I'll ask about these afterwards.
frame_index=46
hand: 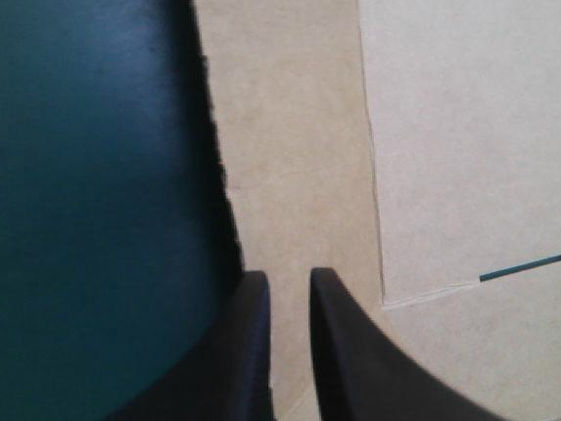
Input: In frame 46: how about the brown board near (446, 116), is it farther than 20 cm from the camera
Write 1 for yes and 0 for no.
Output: 1
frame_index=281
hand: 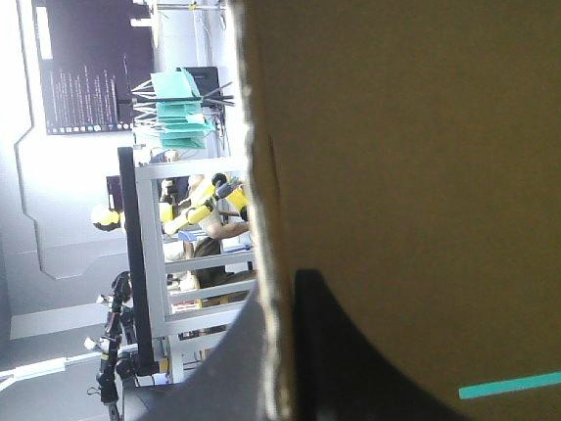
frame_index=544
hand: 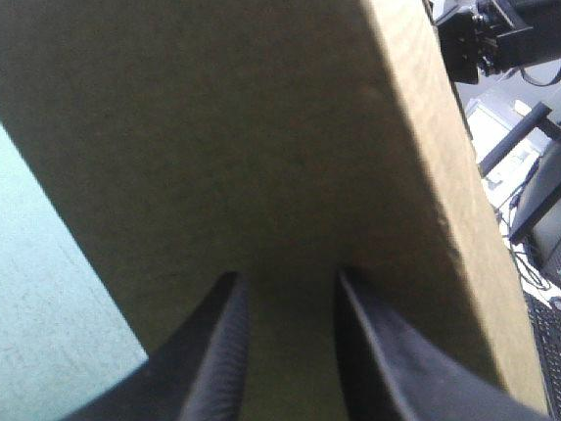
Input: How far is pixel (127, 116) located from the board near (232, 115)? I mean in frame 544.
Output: 2.6 cm
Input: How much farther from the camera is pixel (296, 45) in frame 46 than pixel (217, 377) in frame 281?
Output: 13.8 cm
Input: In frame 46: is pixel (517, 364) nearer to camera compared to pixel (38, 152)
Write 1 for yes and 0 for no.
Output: 0
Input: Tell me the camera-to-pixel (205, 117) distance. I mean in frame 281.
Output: 500.5 cm
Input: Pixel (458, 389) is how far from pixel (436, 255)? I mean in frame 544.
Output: 4.6 cm
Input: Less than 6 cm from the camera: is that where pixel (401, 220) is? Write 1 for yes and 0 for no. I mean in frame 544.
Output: 0
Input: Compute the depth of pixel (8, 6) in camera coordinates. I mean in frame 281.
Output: 531.6 cm
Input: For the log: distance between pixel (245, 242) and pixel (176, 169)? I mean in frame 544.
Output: 2.5 cm
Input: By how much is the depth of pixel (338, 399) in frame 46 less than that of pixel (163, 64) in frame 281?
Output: 568.8 cm
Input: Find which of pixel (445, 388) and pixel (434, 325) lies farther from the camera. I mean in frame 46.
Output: Pixel (434, 325)
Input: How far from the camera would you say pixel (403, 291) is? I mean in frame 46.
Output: 26.3 cm
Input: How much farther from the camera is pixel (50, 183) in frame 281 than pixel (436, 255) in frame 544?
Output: 577.3 cm
